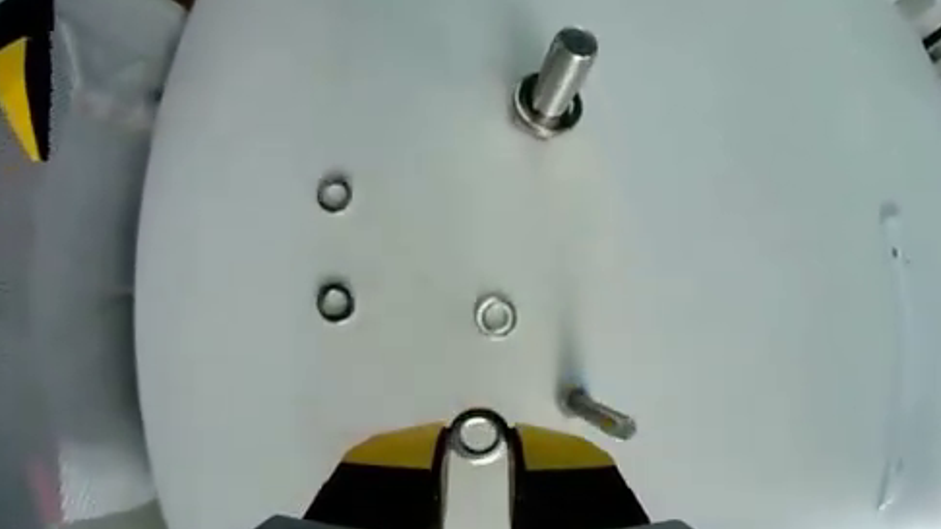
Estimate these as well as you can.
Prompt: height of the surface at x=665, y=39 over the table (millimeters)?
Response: Its height is 0 mm.

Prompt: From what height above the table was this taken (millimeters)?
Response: It's 189 mm up.

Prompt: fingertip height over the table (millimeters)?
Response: I'd estimate 55 mm.

